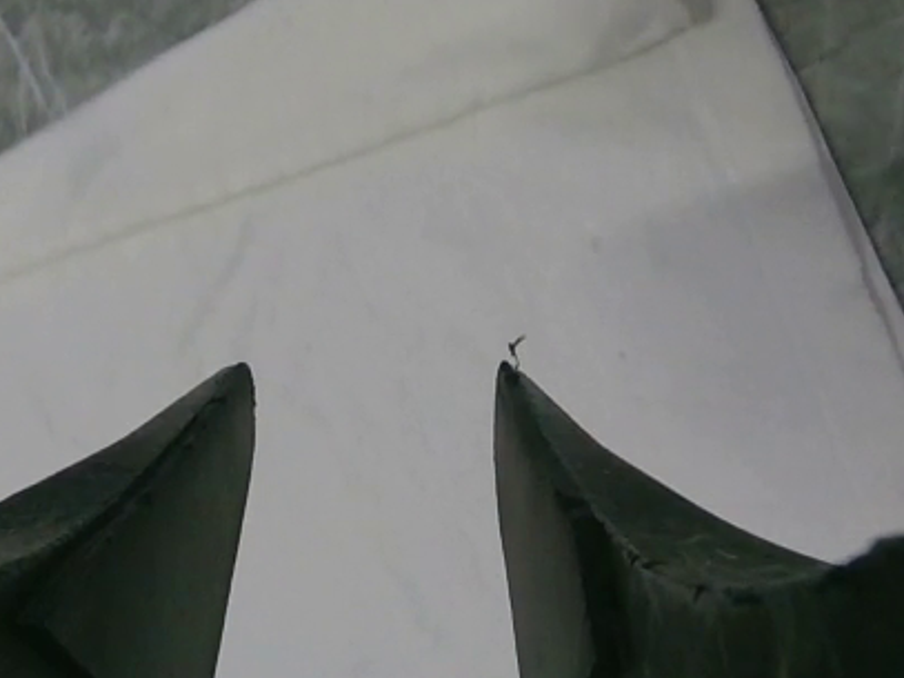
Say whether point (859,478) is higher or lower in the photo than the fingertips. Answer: In the photo, point (859,478) appears lower than the fingertips.
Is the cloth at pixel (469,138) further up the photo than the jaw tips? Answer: Yes.
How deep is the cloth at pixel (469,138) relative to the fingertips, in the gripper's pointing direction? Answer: Still 4.3 inches.
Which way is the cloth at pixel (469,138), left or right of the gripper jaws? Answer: Right, I think.
